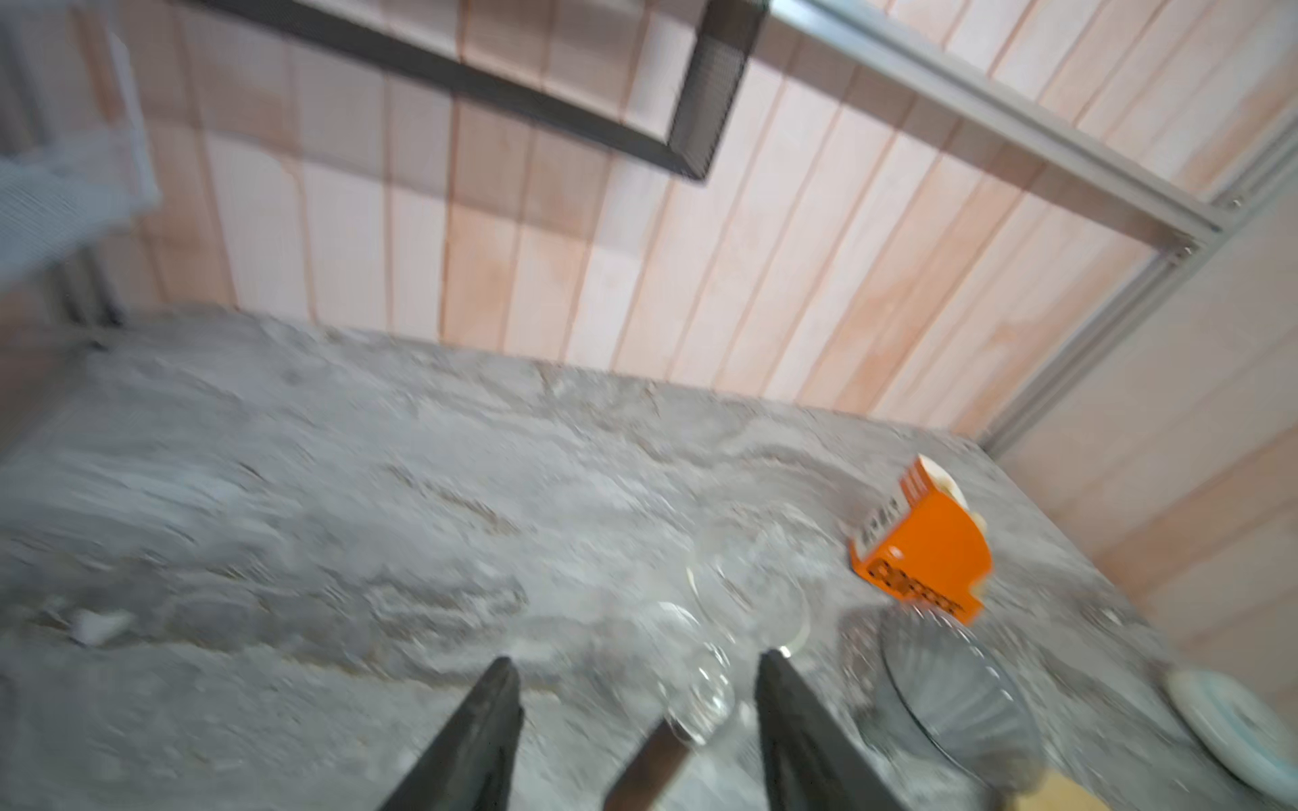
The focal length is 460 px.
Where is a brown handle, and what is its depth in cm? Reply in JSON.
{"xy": [651, 770], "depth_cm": 21.7}
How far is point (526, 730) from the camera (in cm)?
27.5
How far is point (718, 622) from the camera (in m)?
0.37
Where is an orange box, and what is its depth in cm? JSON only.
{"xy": [917, 550], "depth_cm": 42.7}
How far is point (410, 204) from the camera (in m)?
0.43
